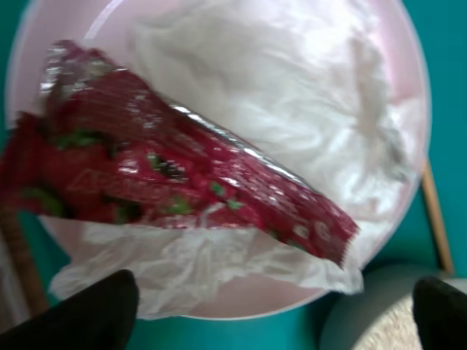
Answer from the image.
**In a straight line, is the plate located at (93, 22) within 4 in of where the gripper's fingertips are?**
nope

**From the camera's view, does the gripper sit left or right of the red wrapper located at (119, 161)?**
right

**Moving the plate located at (93, 22) toward the red wrapper located at (119, 161): up or down, as seen in the picture?**
down

